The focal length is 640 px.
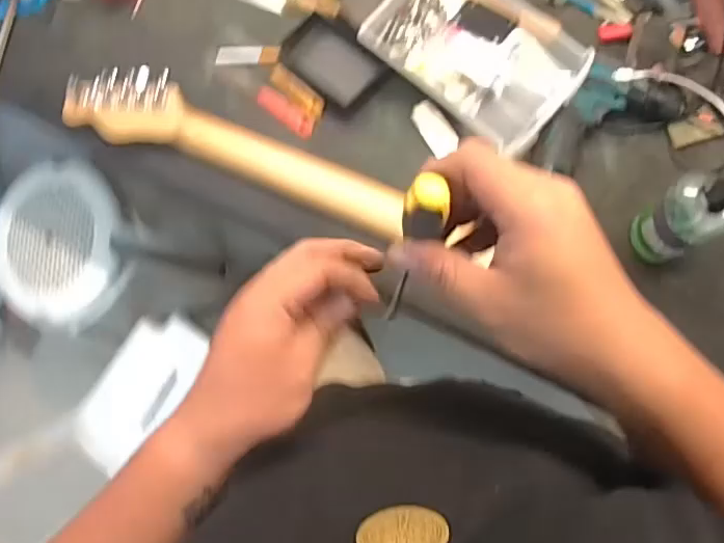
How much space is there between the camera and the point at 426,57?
0.686 metres

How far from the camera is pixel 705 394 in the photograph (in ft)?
1.016

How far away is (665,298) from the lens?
66.7cm

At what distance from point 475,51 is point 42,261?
0.887 metres

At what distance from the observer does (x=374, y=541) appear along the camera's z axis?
285mm

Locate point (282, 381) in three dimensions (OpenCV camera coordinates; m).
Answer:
(-0.046, 0.064, 0.369)

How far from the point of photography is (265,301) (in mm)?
379

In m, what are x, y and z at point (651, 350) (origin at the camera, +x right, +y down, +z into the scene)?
(0.154, 0.041, 0.313)

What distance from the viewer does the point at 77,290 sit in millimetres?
1105

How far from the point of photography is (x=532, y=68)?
67.4cm

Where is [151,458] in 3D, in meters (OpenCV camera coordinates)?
(-0.126, 0.113, 0.359)

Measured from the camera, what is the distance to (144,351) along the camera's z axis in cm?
113.0

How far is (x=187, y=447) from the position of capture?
356mm

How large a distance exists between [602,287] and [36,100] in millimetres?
1199
